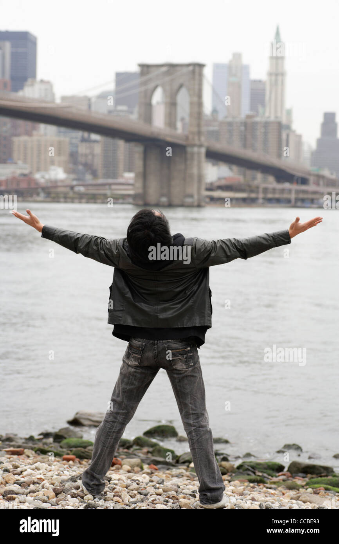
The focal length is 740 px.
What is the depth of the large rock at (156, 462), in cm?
524.2
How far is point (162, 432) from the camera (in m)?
6.34
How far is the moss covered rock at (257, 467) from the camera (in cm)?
534.4
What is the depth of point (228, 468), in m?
5.08
